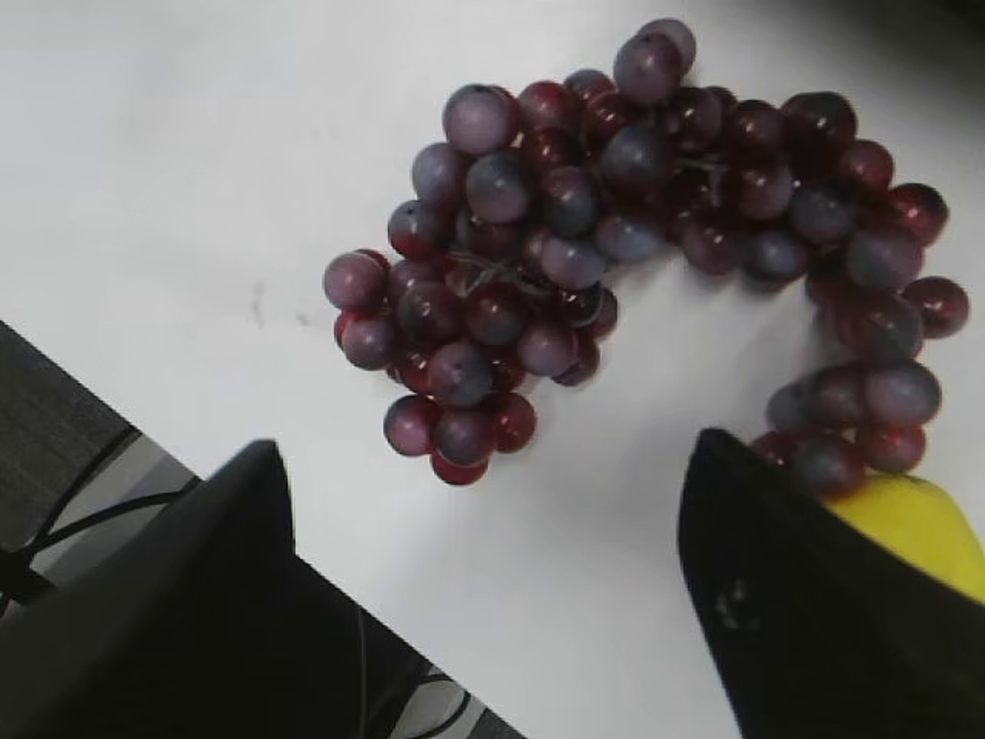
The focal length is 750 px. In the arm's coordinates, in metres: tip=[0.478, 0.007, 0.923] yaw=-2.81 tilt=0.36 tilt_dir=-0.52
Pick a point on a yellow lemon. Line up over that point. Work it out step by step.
Yellow lemon: at (916, 531)
Where the gripper would land: (567, 373)
Gap right in the picture ~ 0.089 m
Gap up in the picture ~ -0.033 m
Picture right, in the arm's axes = (cos(yaw), sin(yaw)) = (cos(-2.81), sin(-2.81)) = (-0.946, -0.326)
Picture up, in the arm's axes = (-sin(yaw), cos(yaw)) = (0.326, -0.946)
Move = gap right * picture right + gap up * picture up = 0.089 * (-0.946, -0.326) + (-0.033) * (0.326, -0.946) = (-0.095, 0.002) m
New position = tip + move = (0.478, 0.007) + (-0.095, 0.002) = (0.383, 0.009) m
Length of the move = sqrt((-0.095)**2 + 0.002**2) = 0.095 m
Already lined up (within 0.02 m)? 0.095 >= 0.02, so no
